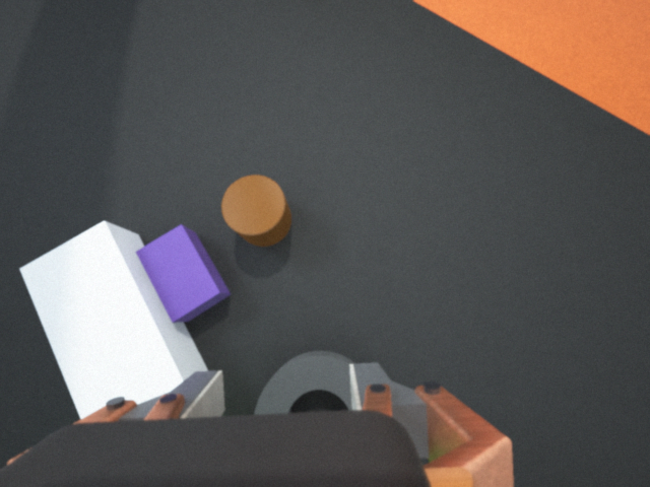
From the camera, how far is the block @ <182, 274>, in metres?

0.162

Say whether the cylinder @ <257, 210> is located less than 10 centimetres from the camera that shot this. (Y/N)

N

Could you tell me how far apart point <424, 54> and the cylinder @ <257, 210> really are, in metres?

0.166

